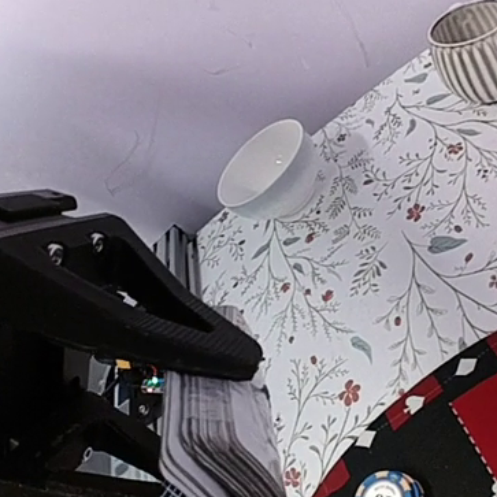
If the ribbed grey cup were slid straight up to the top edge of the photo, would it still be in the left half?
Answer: no
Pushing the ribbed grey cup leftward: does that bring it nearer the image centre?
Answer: yes
